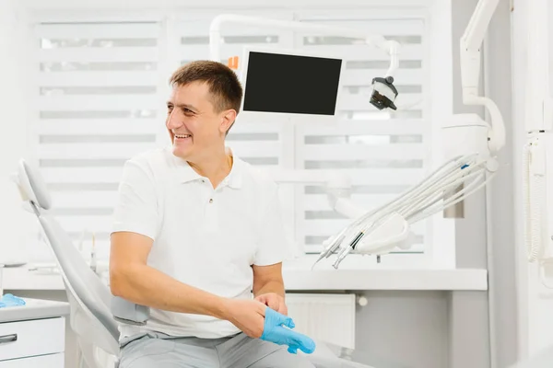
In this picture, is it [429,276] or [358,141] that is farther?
[358,141]

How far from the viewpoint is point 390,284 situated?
108 inches

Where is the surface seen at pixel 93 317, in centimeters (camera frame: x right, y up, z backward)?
(-52, -38, -185)

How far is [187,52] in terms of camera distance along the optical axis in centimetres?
334

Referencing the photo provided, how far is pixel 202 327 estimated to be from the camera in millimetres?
1790

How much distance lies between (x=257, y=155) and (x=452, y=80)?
39.7 inches

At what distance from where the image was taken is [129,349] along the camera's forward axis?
5.64 feet

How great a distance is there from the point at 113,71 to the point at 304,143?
1.04 metres

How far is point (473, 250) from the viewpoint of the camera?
278cm

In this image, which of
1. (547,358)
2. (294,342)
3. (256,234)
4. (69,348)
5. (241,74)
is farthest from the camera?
(69,348)

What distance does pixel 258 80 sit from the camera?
8.50 feet

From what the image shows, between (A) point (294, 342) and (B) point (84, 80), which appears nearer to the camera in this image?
(A) point (294, 342)

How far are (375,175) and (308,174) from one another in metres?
0.70

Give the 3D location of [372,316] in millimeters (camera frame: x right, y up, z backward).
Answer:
(446, -616, -3039)

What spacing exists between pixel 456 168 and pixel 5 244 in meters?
2.15

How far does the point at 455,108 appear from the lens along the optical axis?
9.30 feet

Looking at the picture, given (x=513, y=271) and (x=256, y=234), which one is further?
(x=513, y=271)

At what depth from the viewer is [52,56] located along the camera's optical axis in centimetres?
334

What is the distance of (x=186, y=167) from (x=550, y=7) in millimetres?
1219

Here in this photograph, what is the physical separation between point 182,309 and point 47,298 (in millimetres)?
1520

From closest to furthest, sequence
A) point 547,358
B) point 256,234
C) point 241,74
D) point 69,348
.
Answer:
point 547,358 → point 256,234 → point 241,74 → point 69,348

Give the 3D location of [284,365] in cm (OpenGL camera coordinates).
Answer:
(2, -49, -176)

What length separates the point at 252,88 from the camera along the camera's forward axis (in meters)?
2.60
